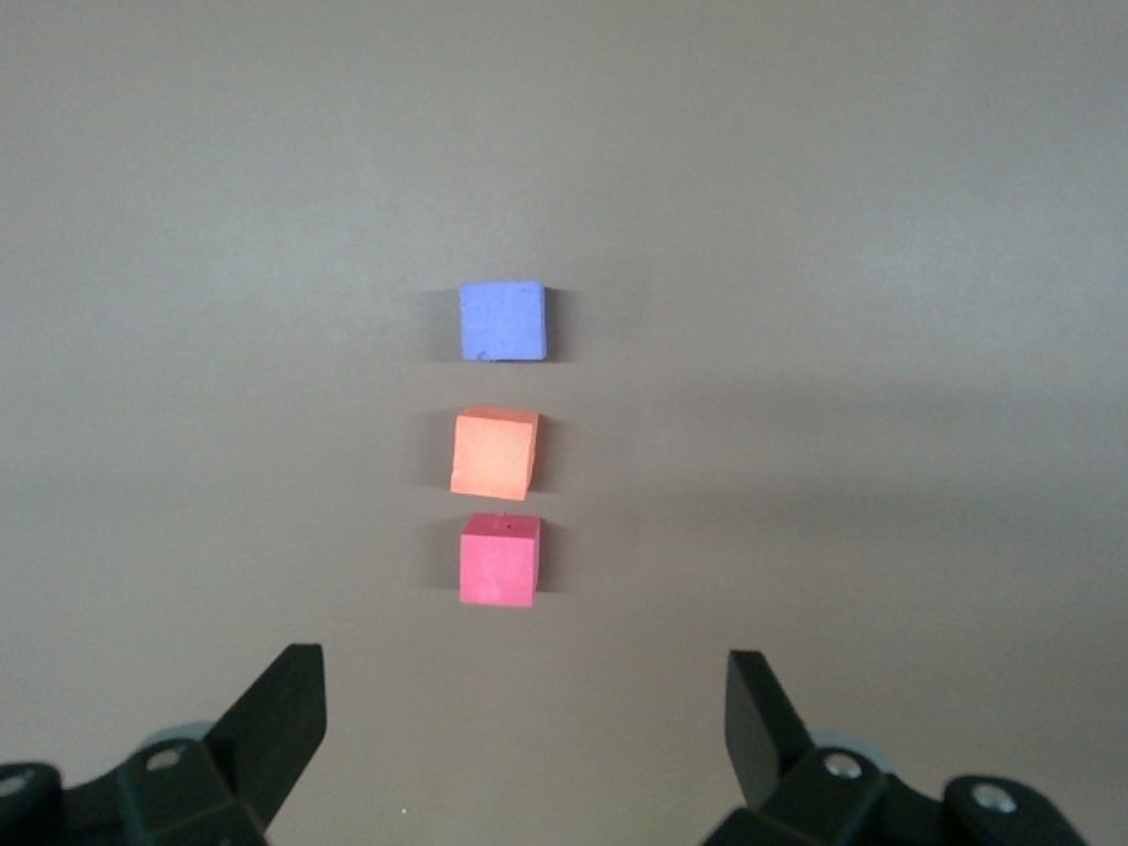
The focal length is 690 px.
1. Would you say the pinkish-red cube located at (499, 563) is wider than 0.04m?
Yes
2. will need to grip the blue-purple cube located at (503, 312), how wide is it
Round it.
0.06m
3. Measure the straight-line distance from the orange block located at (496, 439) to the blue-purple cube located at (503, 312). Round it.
0.10m
